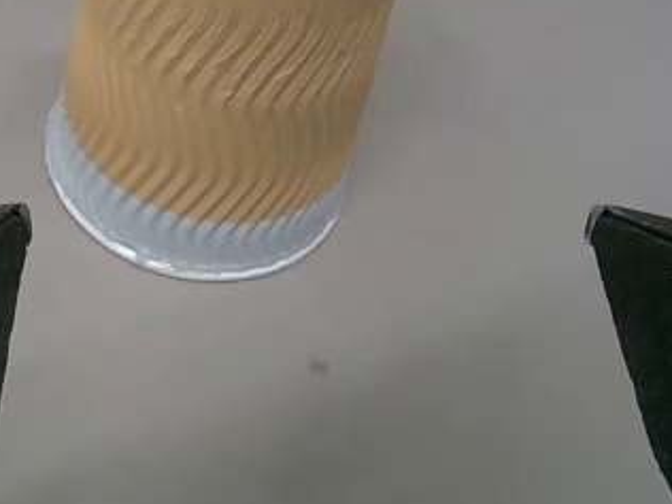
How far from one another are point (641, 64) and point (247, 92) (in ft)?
0.537

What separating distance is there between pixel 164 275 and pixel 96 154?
0.029 meters

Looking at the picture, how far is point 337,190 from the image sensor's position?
195 millimetres

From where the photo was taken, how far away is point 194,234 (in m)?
0.174

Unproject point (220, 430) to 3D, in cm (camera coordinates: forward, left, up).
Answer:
(16.0, 2.2, -3.3)

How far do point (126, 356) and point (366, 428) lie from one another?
1.92 inches

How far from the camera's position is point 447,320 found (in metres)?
0.189

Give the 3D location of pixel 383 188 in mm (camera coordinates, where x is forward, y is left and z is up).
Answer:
(208, -11, 16)

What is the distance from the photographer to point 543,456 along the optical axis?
176 mm

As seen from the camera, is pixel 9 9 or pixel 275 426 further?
pixel 9 9

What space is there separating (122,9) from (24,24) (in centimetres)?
7.6

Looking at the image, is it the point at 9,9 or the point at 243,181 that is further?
the point at 9,9

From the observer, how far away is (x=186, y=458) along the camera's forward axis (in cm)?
15.5

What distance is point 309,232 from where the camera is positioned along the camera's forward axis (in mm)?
191

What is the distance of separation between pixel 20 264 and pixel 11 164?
92mm

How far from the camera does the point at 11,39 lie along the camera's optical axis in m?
0.201

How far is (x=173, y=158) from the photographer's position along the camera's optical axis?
15.9 cm

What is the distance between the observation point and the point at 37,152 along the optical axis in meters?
0.185

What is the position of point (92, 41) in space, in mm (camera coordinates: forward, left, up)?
(154, 46, 40)

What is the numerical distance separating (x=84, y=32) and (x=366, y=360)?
0.087 meters
